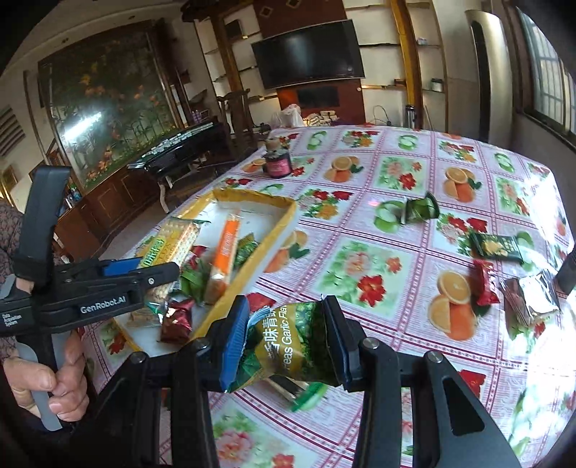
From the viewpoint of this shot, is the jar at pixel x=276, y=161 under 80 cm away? yes
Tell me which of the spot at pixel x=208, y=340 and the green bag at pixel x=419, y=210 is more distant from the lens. the green bag at pixel x=419, y=210
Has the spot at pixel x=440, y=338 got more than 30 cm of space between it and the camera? no
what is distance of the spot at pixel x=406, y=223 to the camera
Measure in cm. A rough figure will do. 28 cm
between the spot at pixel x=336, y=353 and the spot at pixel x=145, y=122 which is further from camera the spot at pixel x=145, y=122
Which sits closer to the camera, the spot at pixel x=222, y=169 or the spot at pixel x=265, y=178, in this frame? the spot at pixel x=265, y=178
